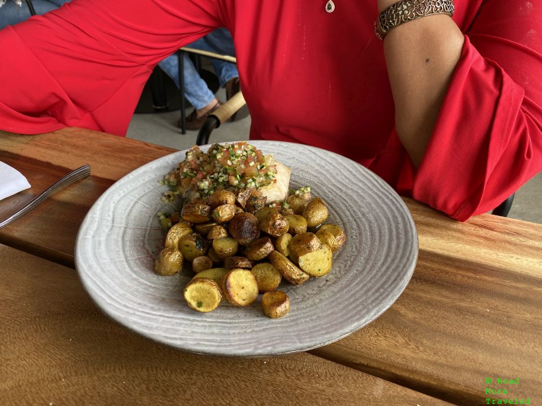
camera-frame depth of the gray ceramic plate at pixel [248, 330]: 45 cm
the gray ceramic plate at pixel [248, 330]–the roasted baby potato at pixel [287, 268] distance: 6 cm
